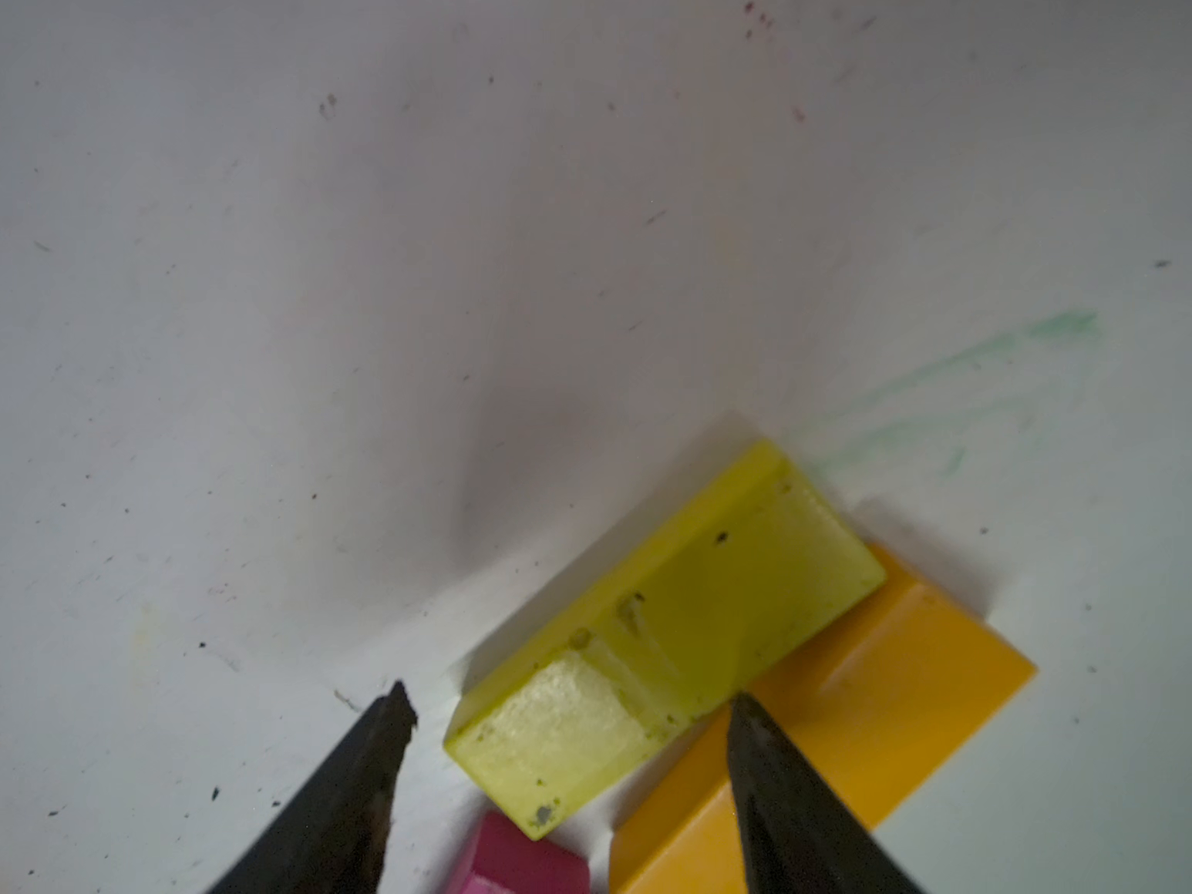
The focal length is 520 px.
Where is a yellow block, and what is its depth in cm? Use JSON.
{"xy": [752, 568], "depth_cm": 9.5}
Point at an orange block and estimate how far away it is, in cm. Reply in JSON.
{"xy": [891, 687], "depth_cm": 9.4}
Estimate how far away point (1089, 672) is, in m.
0.10
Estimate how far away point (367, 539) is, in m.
0.12
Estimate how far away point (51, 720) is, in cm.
13.6
